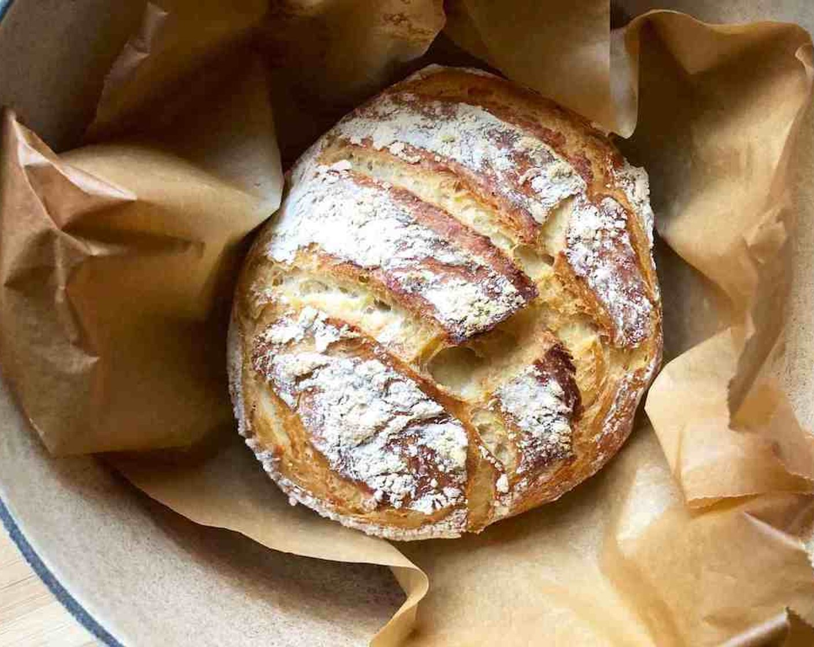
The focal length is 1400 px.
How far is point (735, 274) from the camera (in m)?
0.583
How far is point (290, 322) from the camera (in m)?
0.596
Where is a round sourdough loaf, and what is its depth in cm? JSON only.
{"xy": [447, 310], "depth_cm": 57.7}
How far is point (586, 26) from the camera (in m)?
0.583
